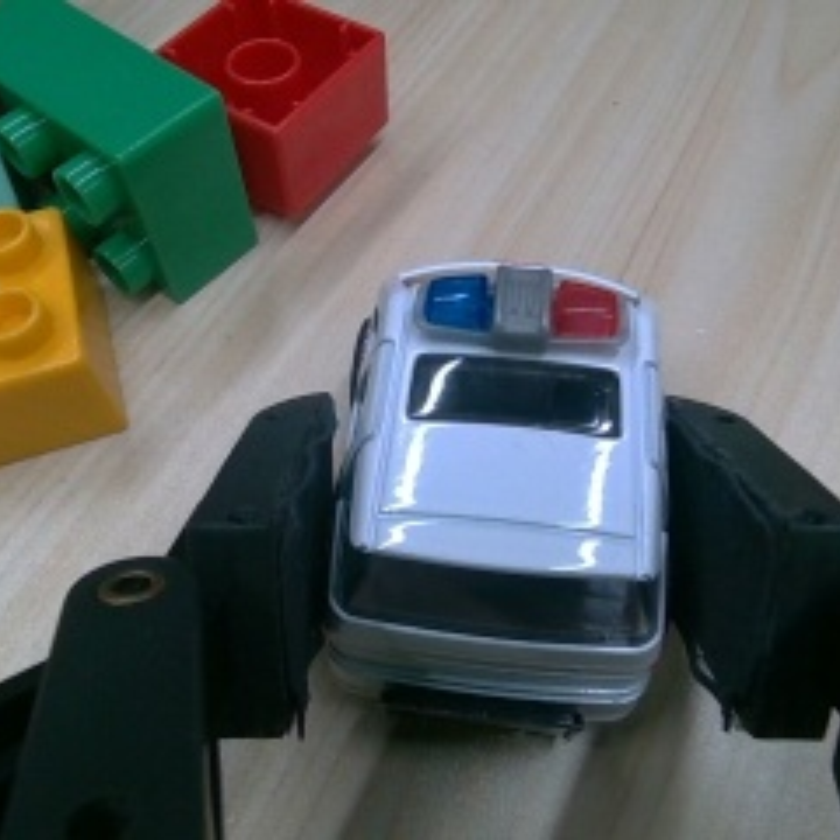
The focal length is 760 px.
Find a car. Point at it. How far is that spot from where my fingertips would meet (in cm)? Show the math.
Where the fingertips would meet: at (494, 470), depth ≈ 11.4 cm
Car: at (498, 530), depth ≈ 7.4 cm
Forward = object depth − fingertip depth = 7.4 − 11.4 = -4.0 cm
Right of the fingertips ≈ -0.3 cm
Down from the fingertips ≈ 0.3 cm
Straight-line distance = √(forward² + right² + down²) = √((-4.0)² + (-0.3)² + 0.3²) = 4.0 cm
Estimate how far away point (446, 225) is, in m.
0.142
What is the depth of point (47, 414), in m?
0.109
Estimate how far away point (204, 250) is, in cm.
12.9
